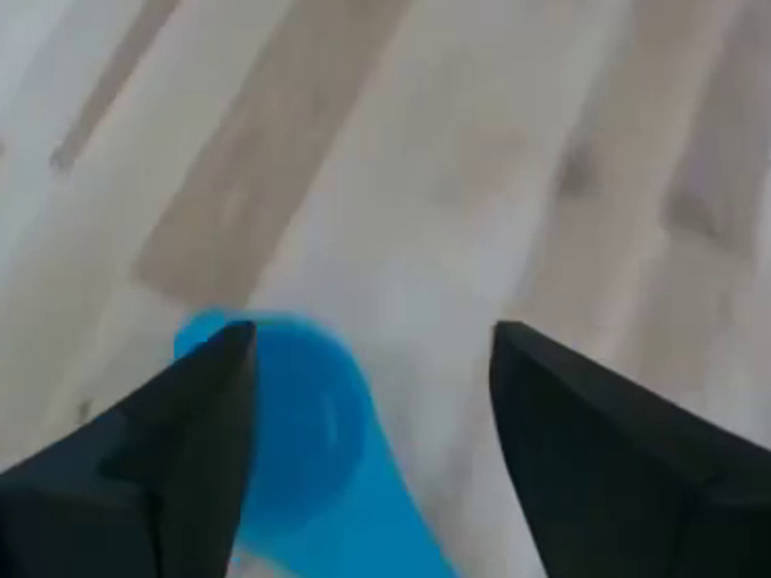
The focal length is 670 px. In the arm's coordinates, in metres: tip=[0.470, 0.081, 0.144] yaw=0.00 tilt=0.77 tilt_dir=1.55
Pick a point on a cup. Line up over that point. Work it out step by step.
Cup: pixel (297, 421)
Where the gripper would land: (338, 440)
Error right in the picture ≈ -0.014 m
Error up in the picture ≈ 0.006 m
Picture right, in the arm's axes = (cos(yaw), sin(yaw)) = (cos(0.00), sin(0.00)) = (1.000, 0.000)
Picture up, in the arm's axes = (-sin(yaw), cos(yaw)) = (0.000, 1.000)
Move = error right × picture right + error up × picture up = -0.014 × (1.000, 0.000) + 0.006 × (0.000, 1.000) = (-0.014, 0.006) m
New position = tip + move = (0.470, 0.081) + (-0.014, 0.006) = (0.456, 0.087) m
Distance to move = √((-0.014)² + 0.006²) = 0.015 m
Lined up before moving (within 0.02 m)? 0.015 < 0.02, so yes
